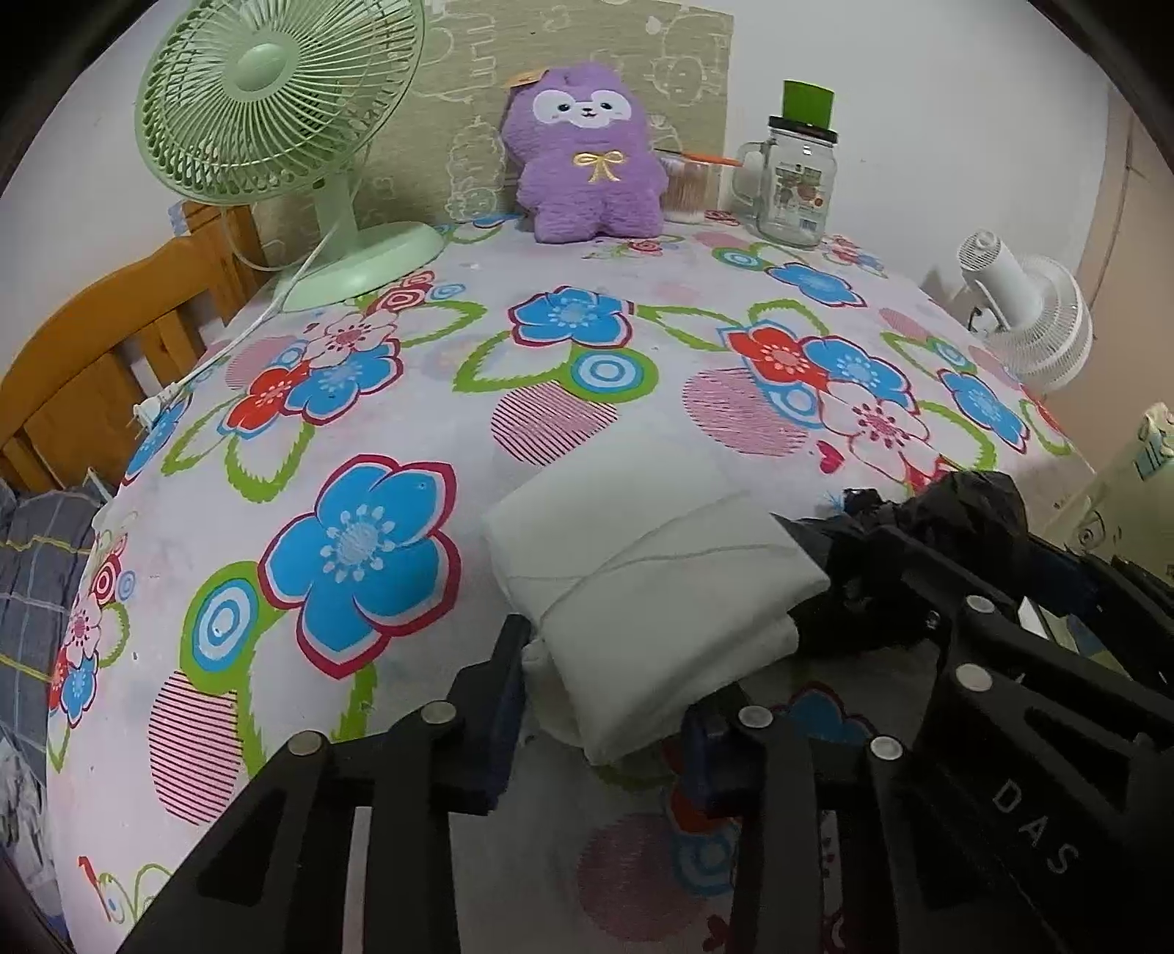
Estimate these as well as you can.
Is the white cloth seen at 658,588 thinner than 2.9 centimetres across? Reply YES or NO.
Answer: NO
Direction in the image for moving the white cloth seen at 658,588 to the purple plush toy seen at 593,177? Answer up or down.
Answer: Up
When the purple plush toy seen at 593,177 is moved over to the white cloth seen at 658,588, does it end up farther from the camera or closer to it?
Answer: Closer
